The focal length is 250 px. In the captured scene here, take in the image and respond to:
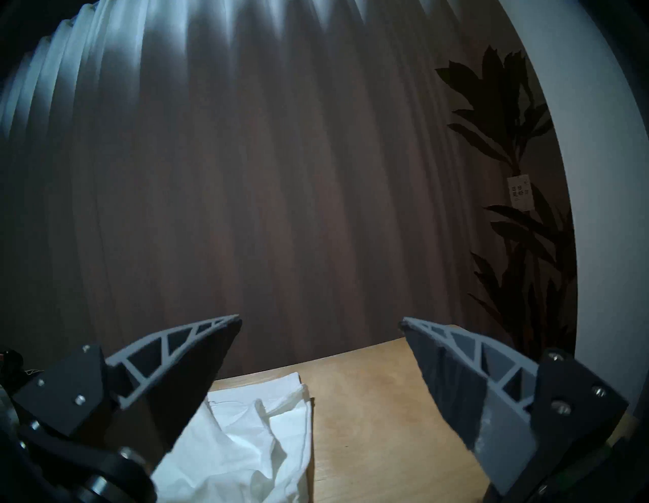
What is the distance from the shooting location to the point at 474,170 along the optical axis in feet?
3.356

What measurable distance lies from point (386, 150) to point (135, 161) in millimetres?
1025

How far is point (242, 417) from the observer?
0.951 feet

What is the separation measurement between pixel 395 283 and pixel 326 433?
78.0cm

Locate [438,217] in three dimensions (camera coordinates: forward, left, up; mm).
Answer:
(1006, -492, 133)

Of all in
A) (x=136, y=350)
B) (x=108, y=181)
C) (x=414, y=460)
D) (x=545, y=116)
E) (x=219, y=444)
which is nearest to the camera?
(x=136, y=350)

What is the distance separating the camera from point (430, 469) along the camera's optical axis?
0.652ft

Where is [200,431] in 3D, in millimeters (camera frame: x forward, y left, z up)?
(258, 144, -217)

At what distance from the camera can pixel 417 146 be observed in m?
0.993

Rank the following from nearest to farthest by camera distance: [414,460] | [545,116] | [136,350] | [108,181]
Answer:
[136,350] < [414,460] < [545,116] < [108,181]

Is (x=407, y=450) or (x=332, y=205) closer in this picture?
(x=407, y=450)

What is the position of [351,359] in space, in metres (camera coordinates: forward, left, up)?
(0.452, -0.057, -0.206)

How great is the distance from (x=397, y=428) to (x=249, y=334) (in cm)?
79.0

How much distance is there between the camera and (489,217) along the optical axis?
1.034 meters

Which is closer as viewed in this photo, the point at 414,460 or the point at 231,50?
the point at 414,460

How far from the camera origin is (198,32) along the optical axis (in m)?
0.928

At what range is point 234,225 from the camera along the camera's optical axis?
3.058 feet

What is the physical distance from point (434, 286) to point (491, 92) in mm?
758

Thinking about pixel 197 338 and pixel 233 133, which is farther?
pixel 233 133

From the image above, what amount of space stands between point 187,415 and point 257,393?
0.376 m

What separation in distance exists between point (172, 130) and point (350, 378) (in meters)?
1.078

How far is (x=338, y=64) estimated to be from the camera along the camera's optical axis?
3.176ft

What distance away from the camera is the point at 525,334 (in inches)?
32.02
